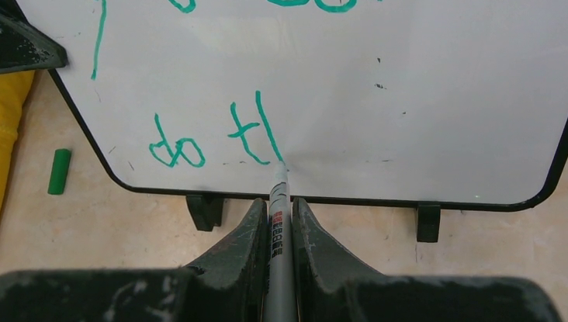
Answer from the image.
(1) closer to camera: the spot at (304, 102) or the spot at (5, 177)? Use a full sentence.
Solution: Looking at the spot at (304, 102) and the spot at (5, 177), the camera sits closer to the spot at (304, 102).
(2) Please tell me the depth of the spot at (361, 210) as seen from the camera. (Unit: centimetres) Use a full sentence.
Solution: From where the picture was taken, the spot at (361, 210) is about 24.5cm away.
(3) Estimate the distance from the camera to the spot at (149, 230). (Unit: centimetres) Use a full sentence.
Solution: Measured from the camera, the spot at (149, 230) is 27.9cm away.
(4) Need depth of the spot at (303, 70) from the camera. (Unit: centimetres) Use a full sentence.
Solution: Along the camera's viewing axis, the spot at (303, 70) is 17.8cm out.
